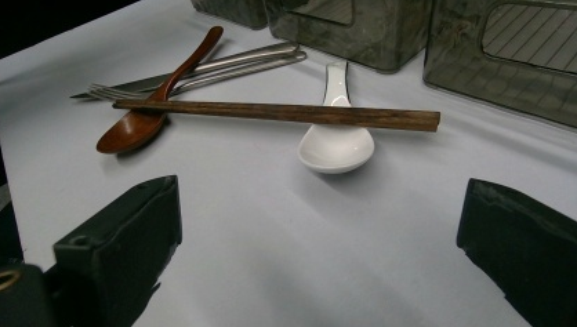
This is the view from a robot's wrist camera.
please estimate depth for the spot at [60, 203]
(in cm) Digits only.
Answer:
20.8
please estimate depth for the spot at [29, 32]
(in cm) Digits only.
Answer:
48.6
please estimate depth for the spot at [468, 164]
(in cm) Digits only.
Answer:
15.9
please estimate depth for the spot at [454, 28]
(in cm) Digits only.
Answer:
17.4
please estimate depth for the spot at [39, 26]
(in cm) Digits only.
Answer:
49.0
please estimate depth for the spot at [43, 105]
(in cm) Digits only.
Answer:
31.8
